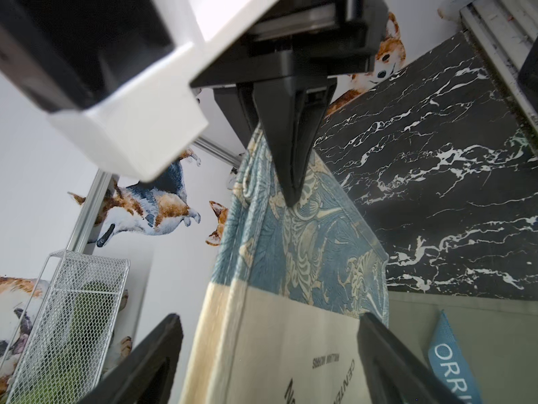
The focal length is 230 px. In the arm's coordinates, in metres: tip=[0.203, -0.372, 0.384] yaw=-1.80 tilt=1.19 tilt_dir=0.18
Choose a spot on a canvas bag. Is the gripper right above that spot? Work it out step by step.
Canvas bag: at (291, 273)
Spot straight below the gripper: (450, 338)
Gap right in the picture ≈ -0.009 m
Gap up in the picture ≈ 0.027 m
Picture right, in the arm's axes = (cos(yaw), sin(yaw)) = (cos(-1.80), sin(-1.80)) = (-0.227, -0.974)
Picture up, in the arm's axes = (-sin(yaw), cos(yaw)) = (0.974, -0.227)
Move = gap right × picture right + gap up × picture up = -0.009 × (-0.227, -0.974) + 0.027 × (0.974, -0.227) = (0.028, 0.003) m
Goal = tip + move = (0.203, -0.372) + (0.028, 0.003) = (0.231, -0.369) m
Distance to move = √(0.028² + 0.003²) = 0.028 m
Lined up (within 0.02 m)? 0.028 ≥ 0.02, so no
